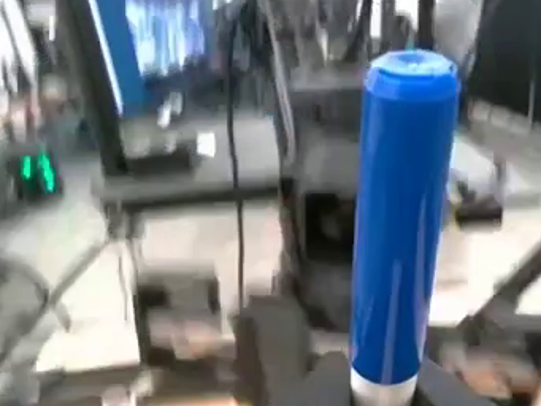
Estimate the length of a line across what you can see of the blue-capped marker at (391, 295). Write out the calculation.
Physical span ≈ 1.1 cm
Edges: (353, 291), (430, 300)
Span in pixels = √((430 − 353)² + (300 − 291)²) = 78 px
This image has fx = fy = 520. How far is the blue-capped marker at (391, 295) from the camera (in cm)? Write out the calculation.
Distance = focal length × physical span / span in pixels = 520 × 1.1 / 78 = 7.3 cm
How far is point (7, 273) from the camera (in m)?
2.258
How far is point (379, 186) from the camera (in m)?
0.066
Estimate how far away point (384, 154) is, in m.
0.063
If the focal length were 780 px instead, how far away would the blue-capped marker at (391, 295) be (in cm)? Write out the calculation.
Distance = focal length × physical span / span in pixels = 780 × 1.1 / 78 = 11.0 cm
